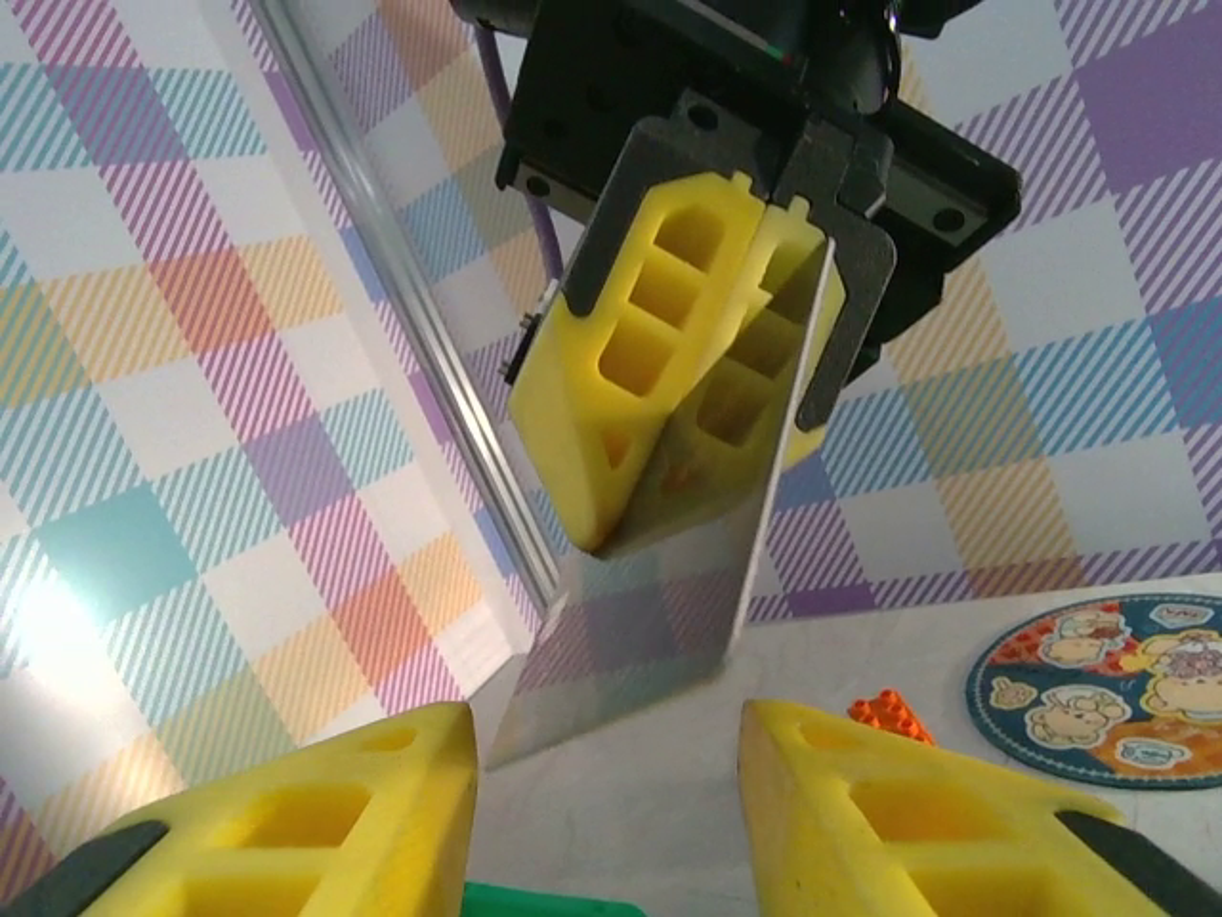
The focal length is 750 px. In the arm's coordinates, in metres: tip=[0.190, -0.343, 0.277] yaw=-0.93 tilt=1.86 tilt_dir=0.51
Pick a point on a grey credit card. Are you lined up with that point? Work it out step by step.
Grey credit card: at (646, 612)
Going straight down, the gripper lands at: (606, 744)
Error right in the image: about 0.011 m
Error up in the image: about 0.001 m
Image right, in the arm's axes = (cos(yaw), sin(yaw)) = (cos(-0.93), sin(-0.93)) = (0.598, -0.802)
Image up, in the arm's axes = (-sin(yaw), cos(yaw)) = (0.802, 0.598)
Move = error right * image right + error up * image up = 0.011 * (0.598, -0.802) + 0.001 * (0.802, 0.598) = (0.007, -0.008) m
Target = tip + move = (0.190, -0.343) + (0.007, -0.008) = (0.197, -0.351) m
Length of the move = sqrt(0.007^2 + (-0.008)^2) = 0.011 m
Lined up (within 0.02 m)? 0.011 < 0.02, so yes
